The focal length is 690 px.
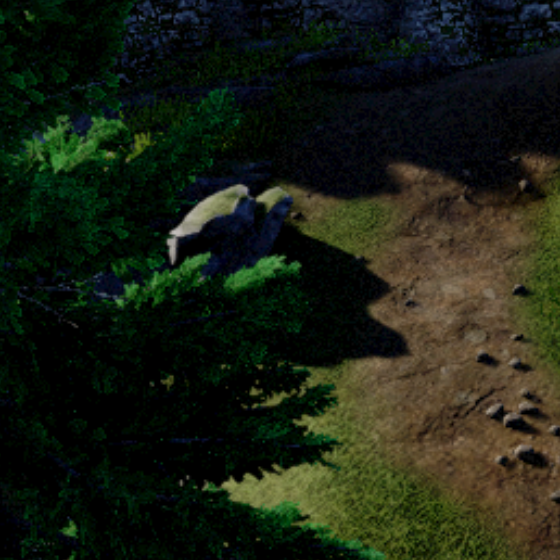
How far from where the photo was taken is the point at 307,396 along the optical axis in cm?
540

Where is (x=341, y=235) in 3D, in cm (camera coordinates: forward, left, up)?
(1474, -139, 88)

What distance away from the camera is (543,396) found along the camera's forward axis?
974cm

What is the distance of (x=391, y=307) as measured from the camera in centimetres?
1220

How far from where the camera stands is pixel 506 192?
1536 centimetres

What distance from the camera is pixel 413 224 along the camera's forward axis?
14740mm

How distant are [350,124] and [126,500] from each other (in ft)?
51.7

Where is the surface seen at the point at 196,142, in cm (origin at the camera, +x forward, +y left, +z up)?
(452, 49, 84)

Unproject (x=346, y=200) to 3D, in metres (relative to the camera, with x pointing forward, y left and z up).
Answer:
(15.83, -1.59, 1.72)

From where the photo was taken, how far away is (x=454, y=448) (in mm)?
9049

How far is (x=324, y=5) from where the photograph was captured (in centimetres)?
2596

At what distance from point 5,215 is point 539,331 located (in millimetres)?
9517

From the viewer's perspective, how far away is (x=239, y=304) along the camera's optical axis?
15.7 feet

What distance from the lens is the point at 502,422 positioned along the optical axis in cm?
938

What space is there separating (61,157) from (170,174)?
5.67 ft
